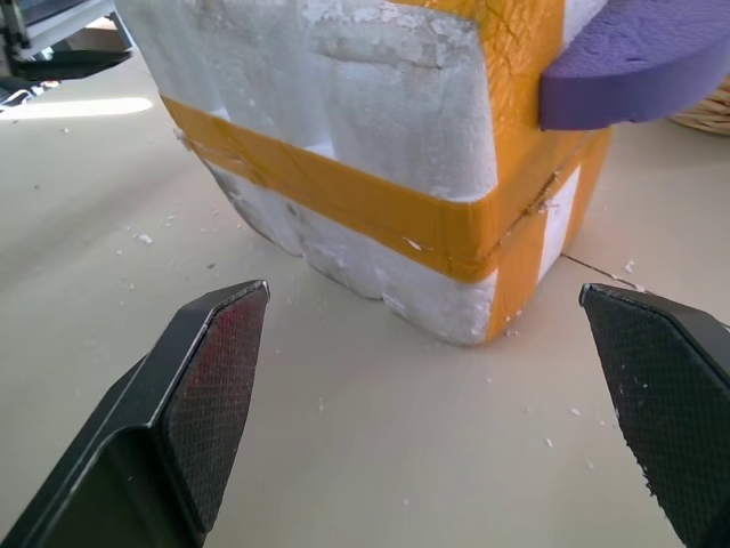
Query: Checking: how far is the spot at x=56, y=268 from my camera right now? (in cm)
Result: 40.2 cm
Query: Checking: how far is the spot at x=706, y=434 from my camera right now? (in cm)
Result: 6.4 cm
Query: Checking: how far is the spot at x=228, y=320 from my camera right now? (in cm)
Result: 7.9 cm
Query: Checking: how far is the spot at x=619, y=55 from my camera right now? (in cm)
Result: 13.0 cm
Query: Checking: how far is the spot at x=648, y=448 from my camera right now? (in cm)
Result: 7.6 cm
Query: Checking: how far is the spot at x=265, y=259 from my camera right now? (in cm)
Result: 34.5 cm
